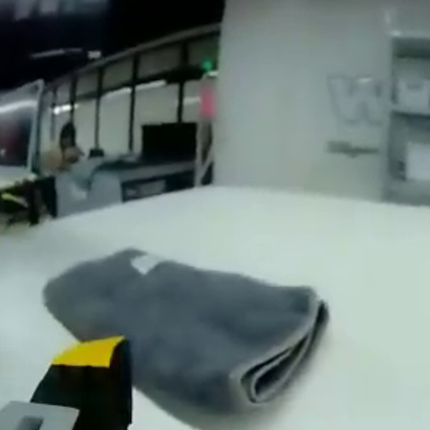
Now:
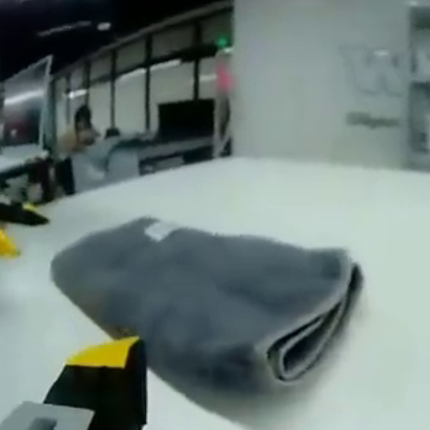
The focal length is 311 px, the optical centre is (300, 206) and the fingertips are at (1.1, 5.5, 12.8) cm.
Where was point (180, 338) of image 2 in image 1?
[167, 366]
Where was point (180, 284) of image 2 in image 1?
[166, 316]
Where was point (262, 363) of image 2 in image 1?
[236, 388]
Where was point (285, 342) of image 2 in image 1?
[257, 370]
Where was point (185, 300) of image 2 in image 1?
[170, 331]
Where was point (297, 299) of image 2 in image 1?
[275, 331]
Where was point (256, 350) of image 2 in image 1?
[231, 377]
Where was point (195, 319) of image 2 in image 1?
[180, 350]
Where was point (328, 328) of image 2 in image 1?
[295, 358]
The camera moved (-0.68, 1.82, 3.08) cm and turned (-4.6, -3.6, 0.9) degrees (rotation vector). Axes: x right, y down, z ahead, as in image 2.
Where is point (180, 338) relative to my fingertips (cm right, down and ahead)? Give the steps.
Match in image 1: (167, 366)
Lens distortion: too large to triangulate
Depth by eye: about 18.9 cm
Right of the camera: about -8.2 cm
Down from the camera: about 9.1 cm
From the fingertips = (right, down, depth) - fingertips = (-8.2, 9.1, 18.9) - (1.1, 5.5, 12.8) = (-9.3, 3.6, 6.1) cm
Would closing now pinch that exact spot? no
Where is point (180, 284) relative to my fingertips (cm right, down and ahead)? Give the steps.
Match in image 1: (166, 316)
Lens distortion: too large to triangulate
Depth by eye: about 26.2 cm
Right of the camera: about -10.9 cm
Down from the camera: about 7.1 cm
From the fingertips = (right, down, depth) - fingertips = (-10.9, 7.1, 26.2) - (1.1, 5.5, 12.8) = (-12.0, 1.6, 13.4) cm
Would closing now pinch that exact spot? no
